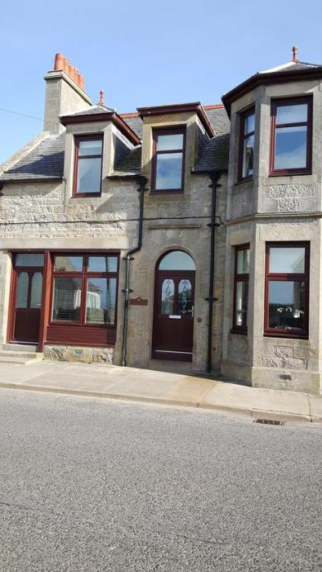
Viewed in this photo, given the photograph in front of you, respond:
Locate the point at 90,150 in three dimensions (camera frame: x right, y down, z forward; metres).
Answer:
(-2.03, -3.89, 13.08)

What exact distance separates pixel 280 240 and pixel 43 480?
24.6 ft

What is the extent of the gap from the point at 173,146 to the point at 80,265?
422cm

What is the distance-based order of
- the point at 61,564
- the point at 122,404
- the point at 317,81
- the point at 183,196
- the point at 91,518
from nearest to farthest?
the point at 61,564 → the point at 91,518 → the point at 122,404 → the point at 317,81 → the point at 183,196

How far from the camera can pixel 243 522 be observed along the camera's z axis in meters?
3.81

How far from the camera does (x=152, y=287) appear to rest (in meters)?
12.1

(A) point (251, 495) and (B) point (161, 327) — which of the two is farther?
(B) point (161, 327)

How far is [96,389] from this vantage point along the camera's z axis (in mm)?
9335

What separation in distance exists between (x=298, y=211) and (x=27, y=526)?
332 inches

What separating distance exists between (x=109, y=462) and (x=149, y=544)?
181 cm

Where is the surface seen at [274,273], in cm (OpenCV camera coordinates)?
(257, -29, 1035)

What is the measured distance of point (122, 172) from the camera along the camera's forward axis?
12.7 meters

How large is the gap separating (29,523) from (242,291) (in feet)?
26.7

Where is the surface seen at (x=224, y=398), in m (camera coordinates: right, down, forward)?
(1.22, 2.16, 8.84)

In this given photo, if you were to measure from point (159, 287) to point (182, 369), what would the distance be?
7.43 ft

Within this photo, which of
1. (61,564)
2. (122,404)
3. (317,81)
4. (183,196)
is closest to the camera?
(61,564)

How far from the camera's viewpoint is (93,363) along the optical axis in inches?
491

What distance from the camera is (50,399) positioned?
8.67 m

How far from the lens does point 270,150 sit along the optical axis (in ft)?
34.4

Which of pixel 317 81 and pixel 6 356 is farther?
pixel 6 356

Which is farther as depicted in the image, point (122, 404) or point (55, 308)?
point (55, 308)

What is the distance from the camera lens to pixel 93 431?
21.0 ft

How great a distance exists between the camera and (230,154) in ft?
37.4
